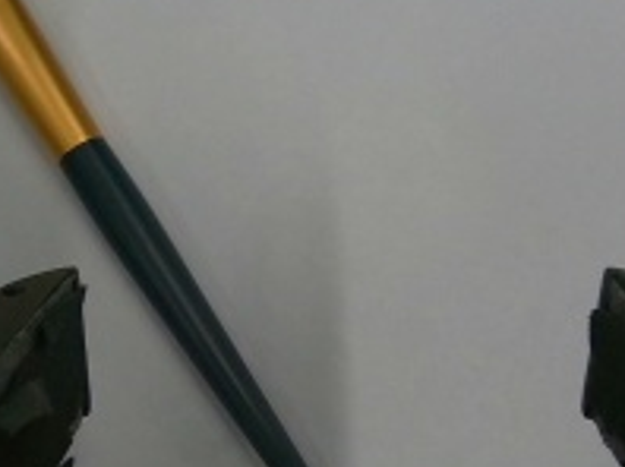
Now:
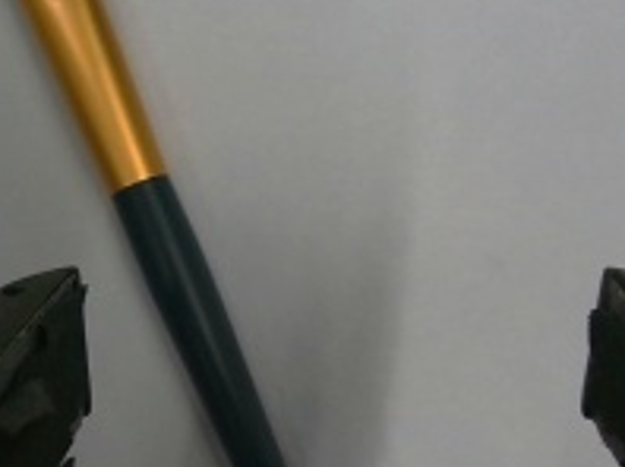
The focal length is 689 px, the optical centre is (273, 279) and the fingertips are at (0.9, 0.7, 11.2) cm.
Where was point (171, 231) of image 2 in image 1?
[122, 194]
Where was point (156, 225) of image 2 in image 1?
[106, 188]
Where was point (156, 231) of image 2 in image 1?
[107, 193]
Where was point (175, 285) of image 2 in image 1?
[139, 248]
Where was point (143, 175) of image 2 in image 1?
[82, 138]
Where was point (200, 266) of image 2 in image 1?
[157, 229]
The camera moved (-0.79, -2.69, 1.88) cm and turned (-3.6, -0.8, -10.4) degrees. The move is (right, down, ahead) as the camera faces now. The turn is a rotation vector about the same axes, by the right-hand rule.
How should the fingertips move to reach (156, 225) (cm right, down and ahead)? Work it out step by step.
In image 1: (106, 188)
Lens distortion: small
Corrected for the turn = (106, 188) rotated by (3.6, 0.8, 10.4) degrees = (137, 116)
Parallax in y = 116 - 225 = -109 px
Pixels from centre = 116 - 279 = -163 px
Depth = (focal length * move down - pixels from centre * move ahead) / parallax = (689 * (-2.69) - (-163) * 1.88) / (-109) = (-1853.41 - (-306.44)) / (-109) = -1546.97 / (-109) = 14.2 cm
Right of the camera = (x - centre x) * depth / focal length = (156 - 273) * 14.2 / 689 = -2.4 cm
Down from the camera = (y - centre y) * depth / focal length = (225 - 279) * 14.2 / 689 = -1.1 cm
Offset = (right, down, depth) - fingertips = (-2.4, -1.1, 14.2) - (0.9, 0.7, 11.2) = (-3.3, -1.8, 3.0) cm
If I closed now, would that point be between the fingertips? no
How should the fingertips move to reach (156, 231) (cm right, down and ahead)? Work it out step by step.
In image 1: (107, 193)
Lens distortion: small
Corrected for the turn = (107, 193) rotated by (3.6, 0.8, 10.4) degrees = (138, 121)
Parallax in y = 121 - 231 = -110 px
Pixels from centre = 121 - 279 = -158 px
Depth = (focal length * move down - pixels from centre * move ahead) / parallax = (689 * (-2.69) - (-158) * 1.88) / (-110) = (-1853.41 - (-297.04)) / (-110) = -1556.37 / (-110) = 14.1 cm
Right of the camera = (x - centre x) * depth / focal length = (156 - 273) * 14.1 / 689 = -2.4 cm
Down from the camera = (y - centre y) * depth / focal length = (231 - 279) * 14.1 / 689 = -1.0 cm
Offset = (right, down, depth) - fingertips = (-2.4, -1.0, 14.1) - (0.9, 0.7, 11.2) = (-3.3, -1.7, 2.9) cm
If I closed now, would that point be between the fingertips? no
